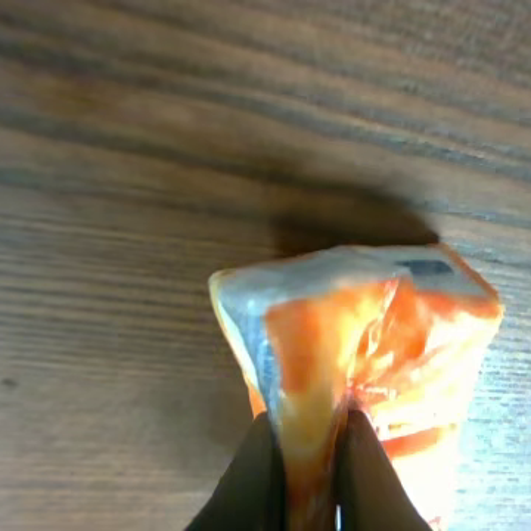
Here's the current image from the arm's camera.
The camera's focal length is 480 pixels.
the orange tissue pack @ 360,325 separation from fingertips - 1.1in
